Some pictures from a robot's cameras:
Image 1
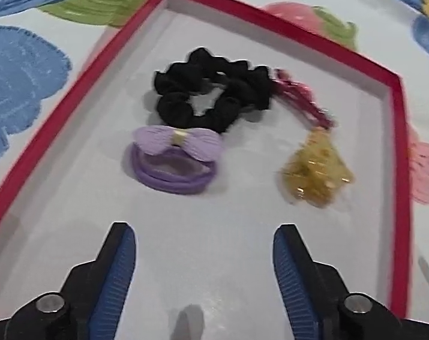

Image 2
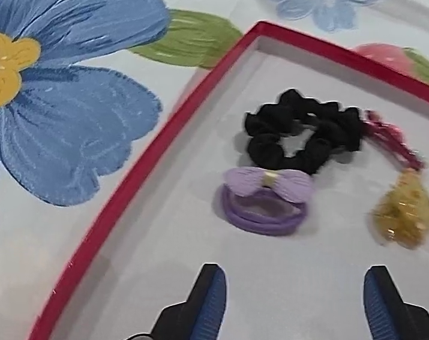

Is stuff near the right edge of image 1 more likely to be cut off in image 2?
yes
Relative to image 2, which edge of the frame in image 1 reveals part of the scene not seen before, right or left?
right
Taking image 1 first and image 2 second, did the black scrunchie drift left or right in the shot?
right
